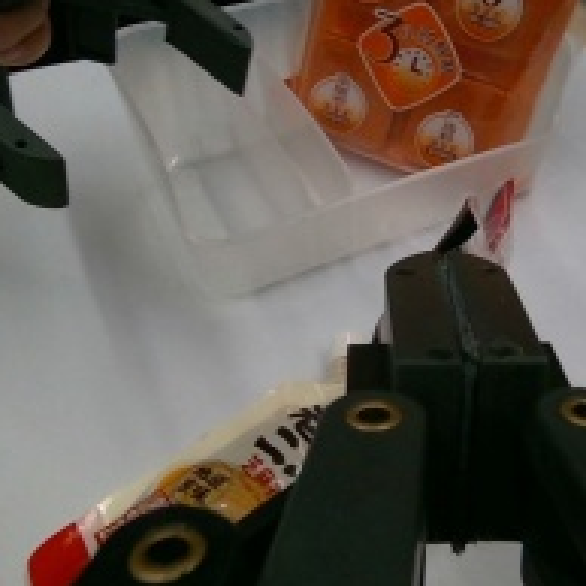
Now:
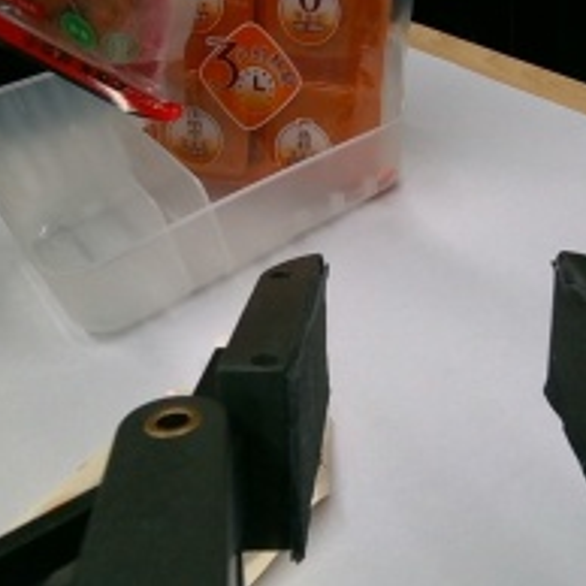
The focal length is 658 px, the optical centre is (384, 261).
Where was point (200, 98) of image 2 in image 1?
[353, 66]
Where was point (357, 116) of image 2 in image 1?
[507, 118]
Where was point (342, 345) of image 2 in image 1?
hidden
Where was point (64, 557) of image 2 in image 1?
on the gripper
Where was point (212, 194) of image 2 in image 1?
[342, 162]
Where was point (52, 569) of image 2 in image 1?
on the gripper
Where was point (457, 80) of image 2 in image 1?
out of view
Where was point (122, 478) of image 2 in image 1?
on the gripper
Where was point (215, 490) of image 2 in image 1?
on the gripper
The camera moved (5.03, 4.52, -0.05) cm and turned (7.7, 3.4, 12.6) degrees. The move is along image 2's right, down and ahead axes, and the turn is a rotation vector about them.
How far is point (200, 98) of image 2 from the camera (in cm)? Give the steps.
In image 1: (353, 66)
Lens distortion: small
Without the rotation = (353, 66) rotated by (-7.7, -3.4, -12.6) degrees = (284, 173)
Disparity in x = 284 - 200 = 84 px
Pixels from centre = 284 - 384 = -100 px
Depth = (focal length · move right - pixels from centre · move ahead) / disparity = (658 · 5.03 - (-100) · (-0.05)) / 84 = (3309.74 - 5) / 84 = 3304.74 / 84 = 39.3 cm
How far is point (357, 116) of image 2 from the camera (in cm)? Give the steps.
In image 1: (507, 118)
Lens distortion: small
Without the rotation = (507, 118) rotated by (-7.7, -3.4, -12.6) degrees = (442, 190)
Disparity in x = 442 - 357 = 85 px
Pixels from centre = 442 - 384 = 58 px
Depth = (focal length · move right - pixels from centre · move ahead) / disparity = (658 · 5.03 - 58 · (-0.05)) / 85 = (3309.74 - (-2.9)) / 85 = 3312.64 / 85 = 39.0 cm
